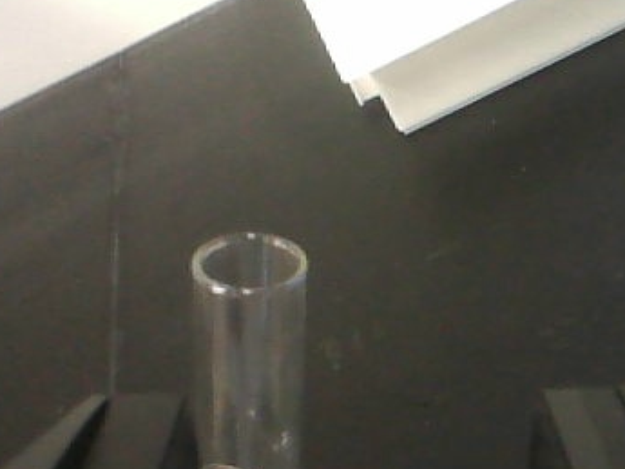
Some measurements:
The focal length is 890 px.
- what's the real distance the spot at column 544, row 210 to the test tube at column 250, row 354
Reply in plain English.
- About 233 mm.
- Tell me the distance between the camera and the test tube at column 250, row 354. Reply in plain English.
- 139 mm, roughly.
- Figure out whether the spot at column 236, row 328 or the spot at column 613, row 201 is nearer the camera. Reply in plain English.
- The spot at column 236, row 328 is nearer the lens.
